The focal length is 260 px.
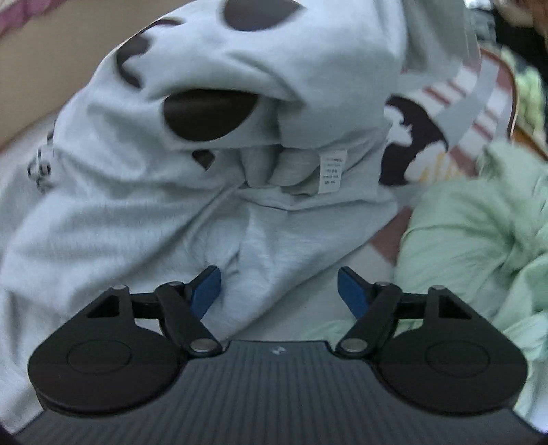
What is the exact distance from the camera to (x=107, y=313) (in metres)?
0.077

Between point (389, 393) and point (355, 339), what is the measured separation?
0.85 inches

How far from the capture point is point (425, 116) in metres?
0.359

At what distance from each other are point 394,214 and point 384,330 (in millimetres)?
168

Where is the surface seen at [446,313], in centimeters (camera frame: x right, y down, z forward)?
(6.7, 3.7, 7.9)

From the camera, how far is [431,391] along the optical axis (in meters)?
0.039

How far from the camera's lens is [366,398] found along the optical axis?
1.66 inches

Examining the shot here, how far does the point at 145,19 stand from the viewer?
27.7 centimetres

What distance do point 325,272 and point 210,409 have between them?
0.512ft

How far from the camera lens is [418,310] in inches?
3.41

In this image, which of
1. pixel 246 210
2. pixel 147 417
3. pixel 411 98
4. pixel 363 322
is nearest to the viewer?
pixel 147 417

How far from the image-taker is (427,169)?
0.880 feet

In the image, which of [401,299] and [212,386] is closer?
[212,386]

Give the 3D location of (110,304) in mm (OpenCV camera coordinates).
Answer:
(-65, 34, 80)

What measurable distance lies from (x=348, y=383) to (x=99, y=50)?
0.474 metres

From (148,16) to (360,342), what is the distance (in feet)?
1.579

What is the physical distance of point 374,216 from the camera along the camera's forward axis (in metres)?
0.210

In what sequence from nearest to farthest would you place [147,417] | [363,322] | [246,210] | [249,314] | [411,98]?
[147,417], [363,322], [249,314], [246,210], [411,98]

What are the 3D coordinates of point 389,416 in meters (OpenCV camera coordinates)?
(0.023, 0.040, 0.036)

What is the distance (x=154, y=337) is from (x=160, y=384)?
0.019 metres

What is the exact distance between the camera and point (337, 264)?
0.192m

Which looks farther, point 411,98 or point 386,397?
point 411,98

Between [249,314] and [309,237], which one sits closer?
[249,314]
